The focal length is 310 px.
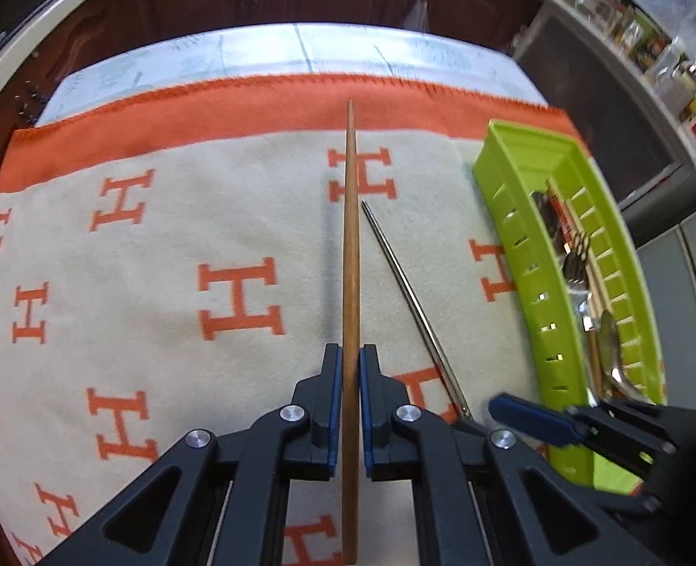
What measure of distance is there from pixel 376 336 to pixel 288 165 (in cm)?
12.0

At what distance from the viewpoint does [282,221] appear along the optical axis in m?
0.17

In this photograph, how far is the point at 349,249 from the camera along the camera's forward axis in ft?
0.44

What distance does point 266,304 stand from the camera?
15.9 centimetres

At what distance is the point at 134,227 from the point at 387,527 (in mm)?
229

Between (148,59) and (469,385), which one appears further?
(148,59)

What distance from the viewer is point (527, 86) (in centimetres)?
30.3

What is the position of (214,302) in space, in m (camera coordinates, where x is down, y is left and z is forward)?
(0.011, 0.071, 0.154)

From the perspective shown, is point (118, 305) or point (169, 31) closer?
point (118, 305)

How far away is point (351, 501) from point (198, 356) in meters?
0.10

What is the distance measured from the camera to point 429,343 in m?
0.17

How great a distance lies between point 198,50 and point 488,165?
1.012 feet

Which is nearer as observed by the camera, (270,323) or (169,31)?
(270,323)

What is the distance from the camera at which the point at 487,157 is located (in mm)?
190

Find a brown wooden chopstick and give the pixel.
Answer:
[350,233]

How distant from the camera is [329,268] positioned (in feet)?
0.56

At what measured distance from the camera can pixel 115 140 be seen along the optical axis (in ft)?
0.57

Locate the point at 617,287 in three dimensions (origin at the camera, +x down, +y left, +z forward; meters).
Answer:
(0.007, -0.220, 0.181)
